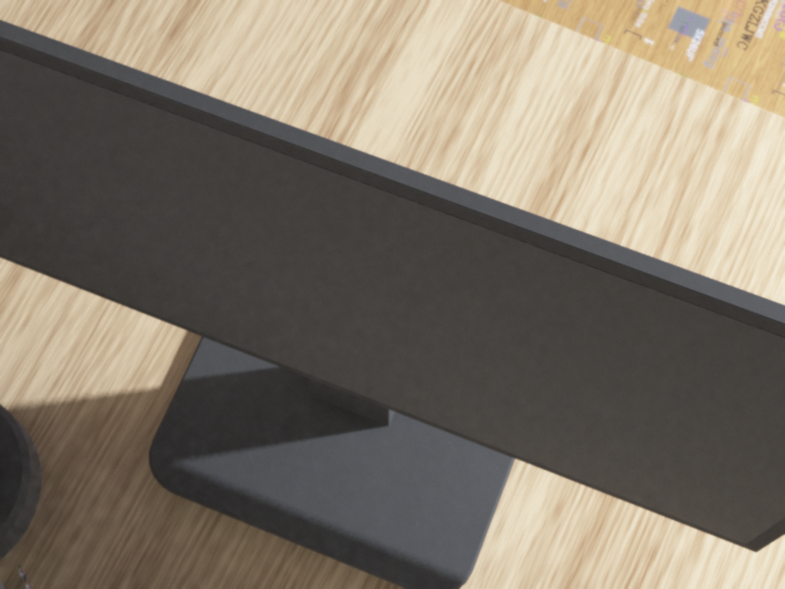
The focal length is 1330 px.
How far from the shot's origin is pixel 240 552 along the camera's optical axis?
0.834 m

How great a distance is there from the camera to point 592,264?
1.567ft

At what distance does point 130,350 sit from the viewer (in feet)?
2.888

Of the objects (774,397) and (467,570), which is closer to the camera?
(774,397)

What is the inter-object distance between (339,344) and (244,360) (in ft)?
0.620

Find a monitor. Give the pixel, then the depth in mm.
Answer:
(382,327), 637 mm

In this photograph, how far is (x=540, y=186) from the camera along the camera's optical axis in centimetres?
92.1

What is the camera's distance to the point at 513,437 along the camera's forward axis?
2.375 ft

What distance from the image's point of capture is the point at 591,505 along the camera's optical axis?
84.4 centimetres

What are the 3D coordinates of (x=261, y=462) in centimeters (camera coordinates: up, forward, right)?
(-10.6, 84.4, -8.4)

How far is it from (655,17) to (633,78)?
0.819 m

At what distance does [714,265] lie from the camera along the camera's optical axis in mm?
901

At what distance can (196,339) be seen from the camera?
0.883 meters

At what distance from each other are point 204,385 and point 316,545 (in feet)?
0.419

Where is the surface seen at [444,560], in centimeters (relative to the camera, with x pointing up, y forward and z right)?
(-16.4, 82.2, 3.2)

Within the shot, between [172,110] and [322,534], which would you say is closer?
[172,110]

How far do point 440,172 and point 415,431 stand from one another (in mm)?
188

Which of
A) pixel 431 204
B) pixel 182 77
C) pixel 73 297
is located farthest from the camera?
pixel 182 77
